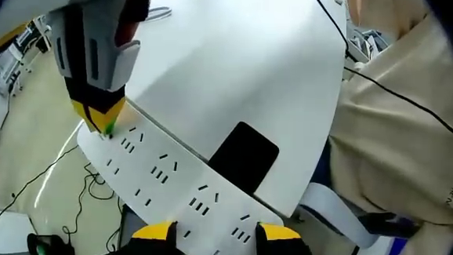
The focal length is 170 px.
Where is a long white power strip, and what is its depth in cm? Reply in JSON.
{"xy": [171, 187], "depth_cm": 12.9}
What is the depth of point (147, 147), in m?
0.136
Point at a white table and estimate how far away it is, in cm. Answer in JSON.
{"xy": [226, 55], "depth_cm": 19.0}
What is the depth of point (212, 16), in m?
0.223
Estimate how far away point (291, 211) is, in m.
0.140
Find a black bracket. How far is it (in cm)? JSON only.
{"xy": [244, 155], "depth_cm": 15.2}
